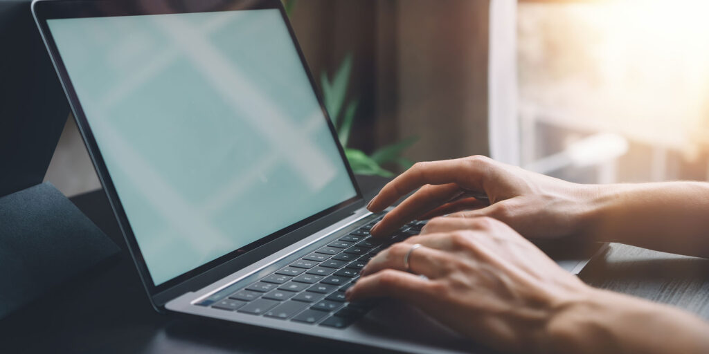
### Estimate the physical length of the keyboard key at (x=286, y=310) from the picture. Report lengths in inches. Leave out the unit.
1.2

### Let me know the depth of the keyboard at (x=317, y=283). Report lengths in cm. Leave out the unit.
54.0

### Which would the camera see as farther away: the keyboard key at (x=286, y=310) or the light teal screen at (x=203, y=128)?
light teal screen

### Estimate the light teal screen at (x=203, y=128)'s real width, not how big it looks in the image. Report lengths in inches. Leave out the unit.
9.2

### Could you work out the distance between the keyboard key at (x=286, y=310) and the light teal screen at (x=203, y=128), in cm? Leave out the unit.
18.7

